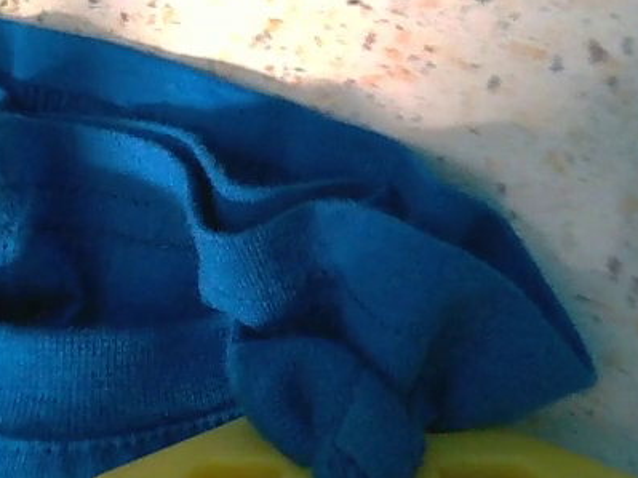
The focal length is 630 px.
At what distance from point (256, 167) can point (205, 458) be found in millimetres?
44

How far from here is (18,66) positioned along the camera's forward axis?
119 mm

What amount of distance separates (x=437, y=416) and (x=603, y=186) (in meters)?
0.036

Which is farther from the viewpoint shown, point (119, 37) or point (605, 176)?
point (119, 37)

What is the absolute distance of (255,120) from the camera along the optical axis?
0.320ft

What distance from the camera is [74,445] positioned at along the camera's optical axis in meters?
0.097

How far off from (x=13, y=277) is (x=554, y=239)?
0.277 feet

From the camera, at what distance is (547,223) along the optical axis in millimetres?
80

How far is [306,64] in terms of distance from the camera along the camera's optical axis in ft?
0.309

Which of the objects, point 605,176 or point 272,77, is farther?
point 272,77

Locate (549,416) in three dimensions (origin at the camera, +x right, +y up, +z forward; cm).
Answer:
(3.1, -2.4, 8.4)

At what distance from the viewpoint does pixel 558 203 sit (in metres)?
0.079

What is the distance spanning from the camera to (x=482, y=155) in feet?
0.272

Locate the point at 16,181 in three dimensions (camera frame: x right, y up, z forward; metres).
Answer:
(-0.050, 0.010, 0.105)

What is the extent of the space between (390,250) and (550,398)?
0.027 meters

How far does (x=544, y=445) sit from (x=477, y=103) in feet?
0.142

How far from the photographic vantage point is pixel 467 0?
0.264 ft

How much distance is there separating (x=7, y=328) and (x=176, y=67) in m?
0.048

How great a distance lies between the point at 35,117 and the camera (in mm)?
107

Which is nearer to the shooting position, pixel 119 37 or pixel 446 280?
pixel 446 280

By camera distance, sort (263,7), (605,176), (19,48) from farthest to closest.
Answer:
(19,48) > (263,7) > (605,176)

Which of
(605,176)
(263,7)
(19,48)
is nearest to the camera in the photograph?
(605,176)

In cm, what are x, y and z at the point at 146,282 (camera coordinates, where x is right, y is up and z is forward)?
(-2.8, -0.7, 10.5)
